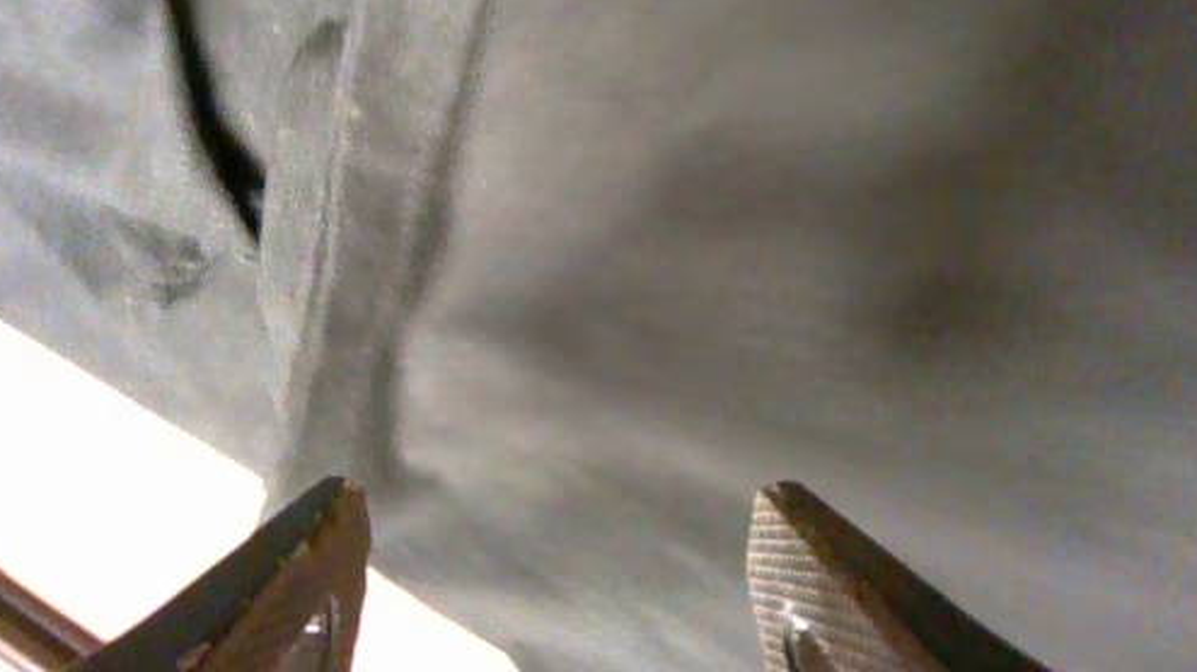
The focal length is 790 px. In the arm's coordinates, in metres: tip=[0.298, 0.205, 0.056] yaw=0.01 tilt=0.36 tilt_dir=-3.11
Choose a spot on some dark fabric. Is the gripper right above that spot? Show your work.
Dark fabric: at (866, 233)
Going straight down, the gripper lands at: (671, 294)
Offset right in the image ≈ 0.031 m
Offset up in the image ≈ 0.018 m
Image right, in the arm's axes = (cos(yaw), sin(yaw)) = (cos(0.01), sin(0.01)) = (1.000, 0.010)
Image up, in the arm's axes = (-sin(yaw), cos(yaw)) = (-0.010, 1.000)
Move = offset right × image right + offset up × image up = 0.031 × (1.000, 0.010) + 0.018 × (-0.010, 1.000) = (0.031, 0.018) m
Target = tip + move = (0.298, 0.205) + (0.031, 0.018) = (0.329, 0.223) m
Distance to move = √(0.031² + 0.018²) = 0.036 m
Lined up (within 0.02 m)? 0.036 ≥ 0.02, so no
